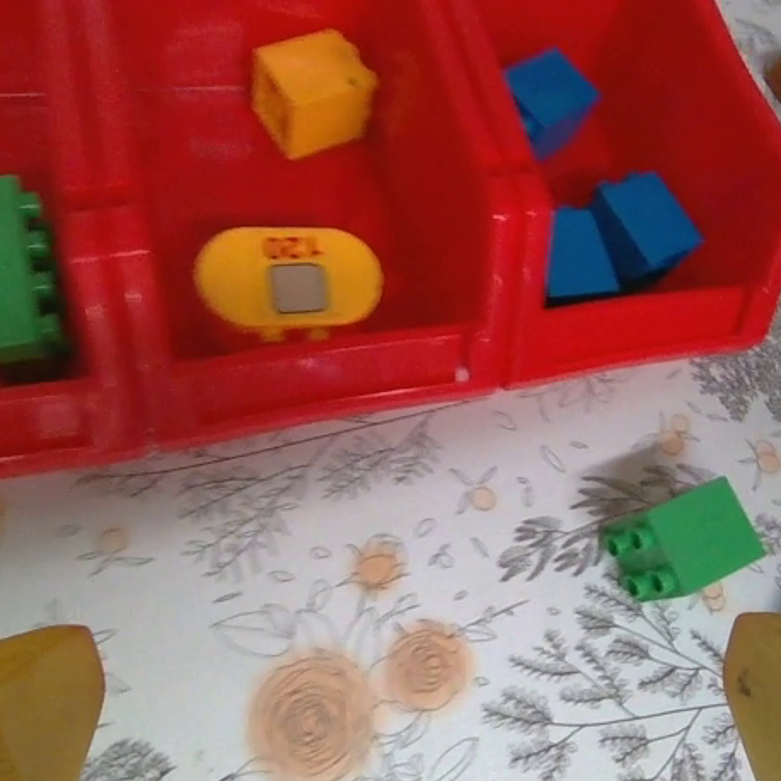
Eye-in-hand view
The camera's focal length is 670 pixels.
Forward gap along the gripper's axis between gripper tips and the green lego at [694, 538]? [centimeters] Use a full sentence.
In the gripper's forward direction, the gap from the tips to the green lego at [694, 538] measures 12.1 cm.

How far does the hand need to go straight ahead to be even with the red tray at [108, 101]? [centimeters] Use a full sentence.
The along-axis distance from the fingertips to the red tray at [108, 101] works out to 13.8 cm.

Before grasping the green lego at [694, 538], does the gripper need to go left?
no

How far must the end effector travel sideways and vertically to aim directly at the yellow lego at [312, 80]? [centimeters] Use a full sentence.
The gripper is lined up with the yellow lego at [312, 80] once it moves 3.7 cm to the left and 7.5 cm up.

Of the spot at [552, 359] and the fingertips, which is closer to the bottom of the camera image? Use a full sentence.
The fingertips are nearer the bottom of the camera image than the spot at [552, 359].

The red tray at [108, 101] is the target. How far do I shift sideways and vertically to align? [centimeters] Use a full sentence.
The sideways and vertical offset from the gripper's axis to the red tray at [108, 101] is 8.5 cm to the left and 6.9 cm up.

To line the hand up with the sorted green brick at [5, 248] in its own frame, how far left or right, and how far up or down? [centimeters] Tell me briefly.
Shift 13.0 cm to the left and 2.6 cm up.

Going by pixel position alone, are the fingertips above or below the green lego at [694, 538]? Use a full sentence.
In the photo, the fingertips are below the green lego at [694, 538].

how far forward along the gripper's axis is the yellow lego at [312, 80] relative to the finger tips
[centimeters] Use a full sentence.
Depth-wise, along the approach, the yellow lego at [312, 80] lies in front of the fingers by 22.5 cm.

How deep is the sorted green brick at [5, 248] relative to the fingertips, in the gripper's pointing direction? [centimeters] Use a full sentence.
Projected onto the approach axis, the distance from the fingertips to the sorted green brick at [5, 248] comes to 14.4 cm.

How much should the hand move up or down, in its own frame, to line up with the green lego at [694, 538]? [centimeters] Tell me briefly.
Shift 7.1 cm down.

